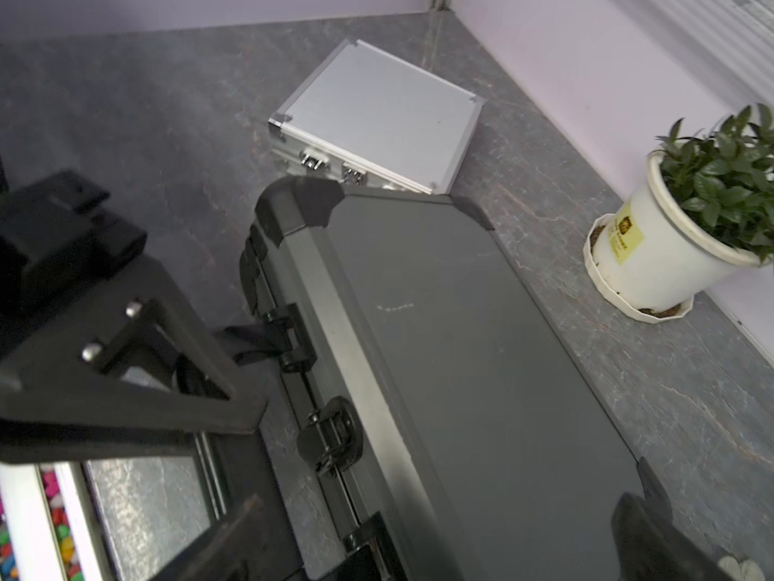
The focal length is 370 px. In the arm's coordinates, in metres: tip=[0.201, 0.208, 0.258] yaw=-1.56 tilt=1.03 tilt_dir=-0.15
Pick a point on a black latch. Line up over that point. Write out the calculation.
Black latch: pixel (371, 558)
Going straight down, the gripper lands at: (391, 532)
Error right in the image ≈ -0.007 m
Error up in the image ≈ -0.010 m
Image right, in the arm's axes = (cos(yaw), sin(yaw)) = (cos(-1.56), sin(-1.56)) = (0.011, -1.000)
Image up, in the arm's axes = (-sin(yaw), cos(yaw)) = (1.000, 0.011)
Move = error right × image right + error up × image up = -0.007 × (0.011, -1.000) + (-0.010) × (1.000, 0.011) = (-0.010, 0.007) m
Target = tip + move = (0.201, 0.208) + (-0.010, 0.007) = (0.191, 0.215) m
Distance to move = √((-0.010)² + 0.007²) = 0.012 m
Already lined up (within 0.02 m)? 0.012 < 0.02, so yes
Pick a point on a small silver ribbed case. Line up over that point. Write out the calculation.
Small silver ribbed case: pixel (383, 134)
Going straight down, the gripper lands at: (391, 532)
Error right in the image ≈ -0.026 m
Error up in the image ≈ 0.381 m
Image right, in the arm's axes = (cos(yaw), sin(yaw)) = (cos(-1.56), sin(-1.56)) = (0.011, -1.000)
Image up, in the arm's axes = (-sin(yaw), cos(yaw)) = (1.000, 0.011)
Move = error right × image right + error up × image up = -0.026 × (0.011, -1.000) + 0.381 × (1.000, 0.011) = (0.381, 0.030) m
Target = tip + move = (0.201, 0.208) + (0.381, 0.030) = (0.582, 0.238) m
Distance to move = √(0.381² + 0.030²) = 0.382 m
Already lined up (within 0.02 m)? 0.382 ≥ 0.02, so no
